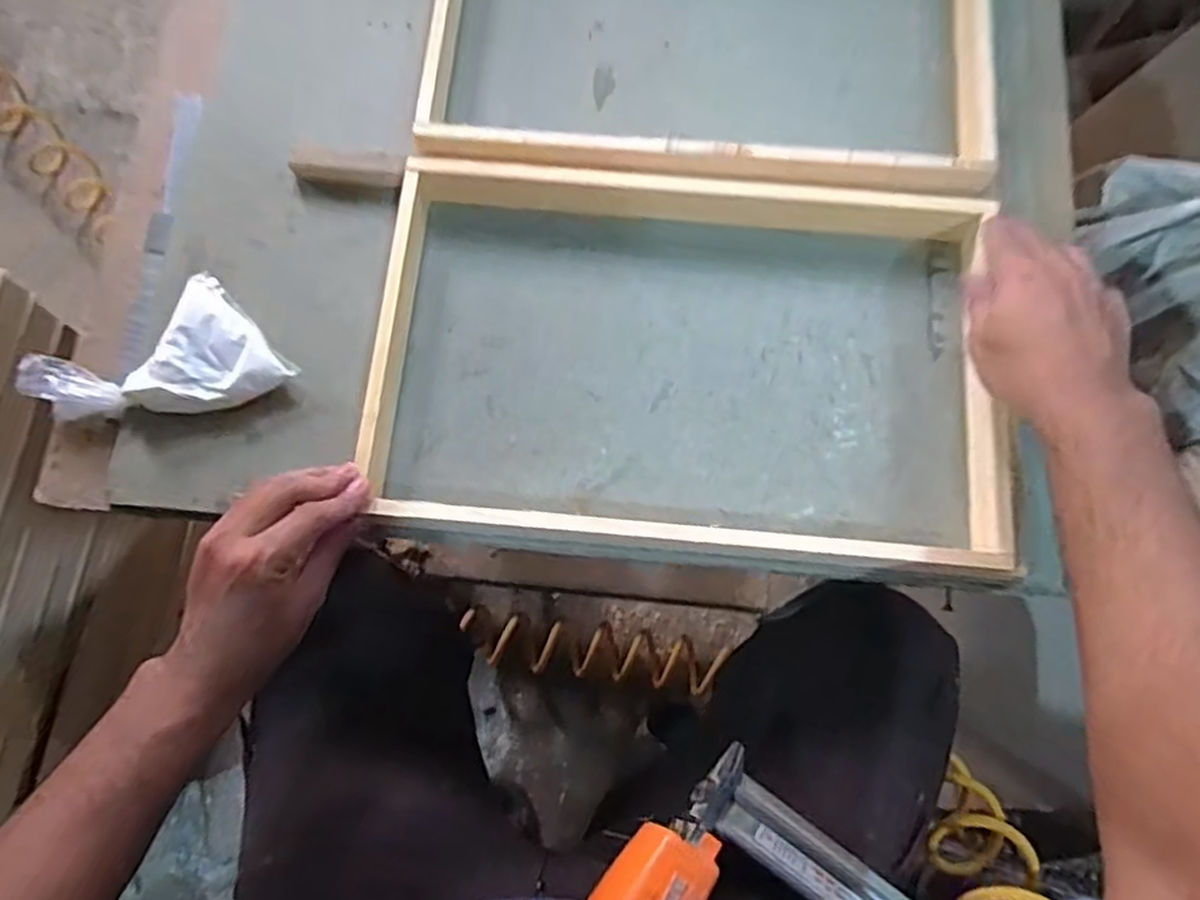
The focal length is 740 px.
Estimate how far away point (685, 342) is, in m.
0.455
